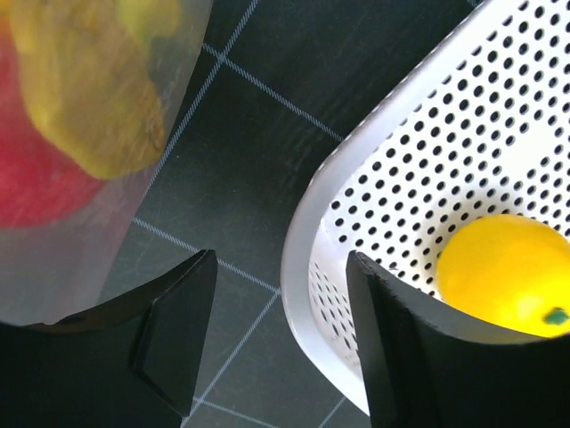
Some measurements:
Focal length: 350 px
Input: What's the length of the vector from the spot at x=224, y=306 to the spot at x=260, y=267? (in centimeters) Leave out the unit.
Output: 3.8
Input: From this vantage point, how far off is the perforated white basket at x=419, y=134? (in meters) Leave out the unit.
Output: 0.220
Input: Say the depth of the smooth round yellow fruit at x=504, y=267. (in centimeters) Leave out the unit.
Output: 19.3
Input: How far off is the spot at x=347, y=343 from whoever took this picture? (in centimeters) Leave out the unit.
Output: 18.3
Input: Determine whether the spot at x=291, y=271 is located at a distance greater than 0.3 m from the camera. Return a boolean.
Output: False
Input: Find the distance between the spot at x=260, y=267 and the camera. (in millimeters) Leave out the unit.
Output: 236
